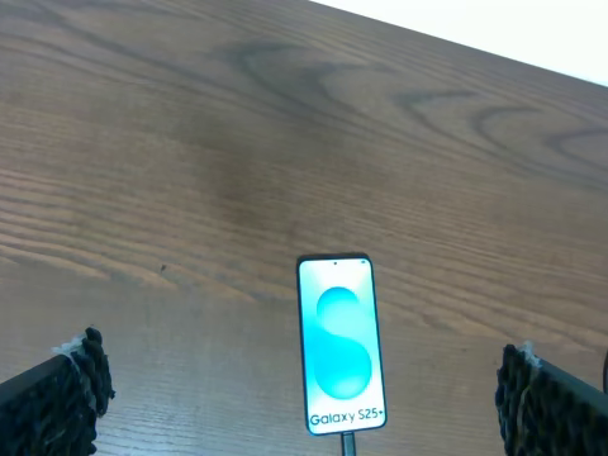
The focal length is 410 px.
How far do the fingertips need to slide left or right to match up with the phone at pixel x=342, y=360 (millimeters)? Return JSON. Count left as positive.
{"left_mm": -33}
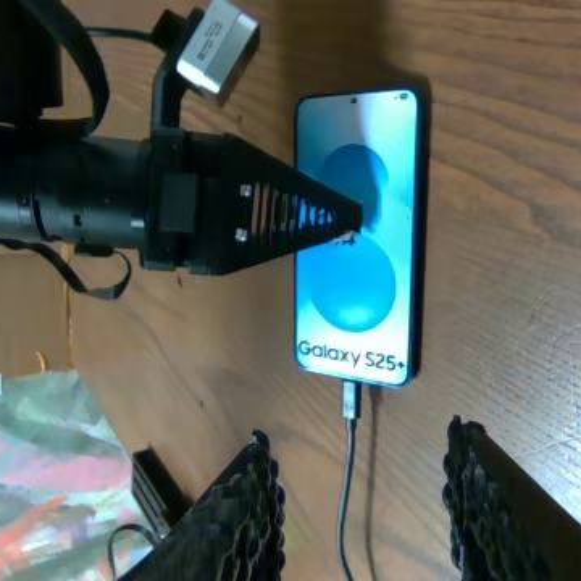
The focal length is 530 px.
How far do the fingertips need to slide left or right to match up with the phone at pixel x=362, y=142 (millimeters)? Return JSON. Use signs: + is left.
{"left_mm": -8}
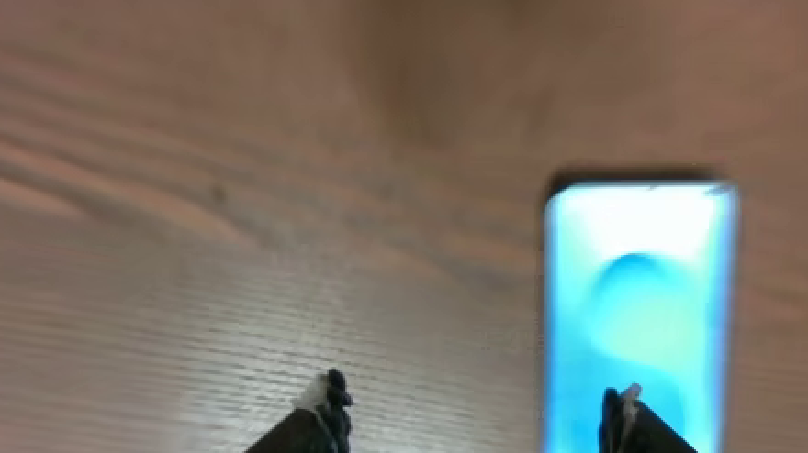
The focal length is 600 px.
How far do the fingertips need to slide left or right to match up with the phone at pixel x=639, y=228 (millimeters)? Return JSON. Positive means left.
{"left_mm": -65}
